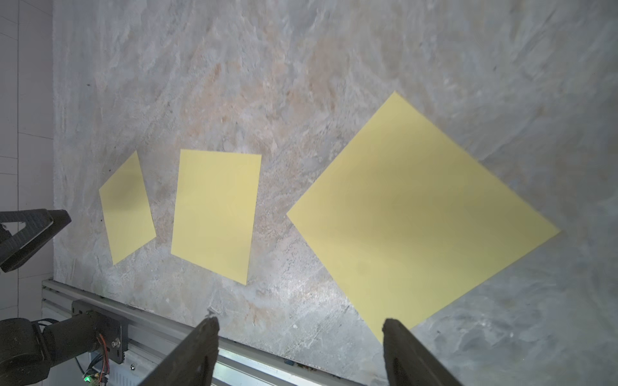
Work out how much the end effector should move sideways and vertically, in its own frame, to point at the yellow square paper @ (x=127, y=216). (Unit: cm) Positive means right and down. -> -29.6, 9.4
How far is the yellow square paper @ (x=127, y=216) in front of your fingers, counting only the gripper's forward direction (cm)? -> 25.8
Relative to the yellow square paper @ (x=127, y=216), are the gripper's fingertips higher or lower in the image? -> lower
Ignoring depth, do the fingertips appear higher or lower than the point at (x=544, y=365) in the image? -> higher
